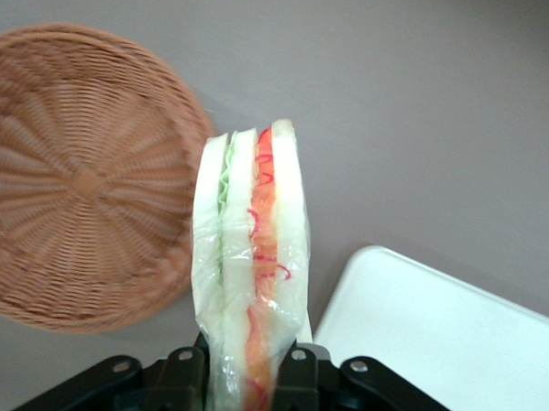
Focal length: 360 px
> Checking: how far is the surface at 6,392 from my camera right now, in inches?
16.1
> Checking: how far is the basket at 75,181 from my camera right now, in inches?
14.9
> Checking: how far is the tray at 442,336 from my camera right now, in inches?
16.7
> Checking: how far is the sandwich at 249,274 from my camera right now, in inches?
5.3
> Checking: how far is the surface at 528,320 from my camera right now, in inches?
16.9
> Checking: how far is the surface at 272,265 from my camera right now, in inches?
5.3
